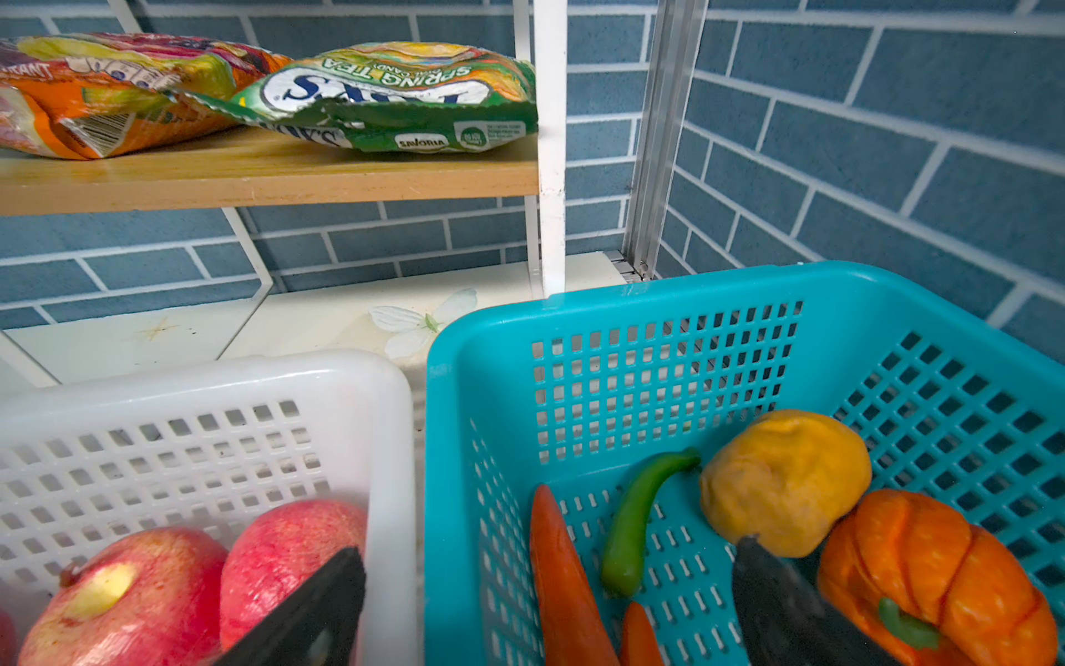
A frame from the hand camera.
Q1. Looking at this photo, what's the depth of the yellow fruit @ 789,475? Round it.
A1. 18 cm

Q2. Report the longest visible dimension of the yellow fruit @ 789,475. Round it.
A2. 8 cm

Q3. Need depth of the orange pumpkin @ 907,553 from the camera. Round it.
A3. 15 cm

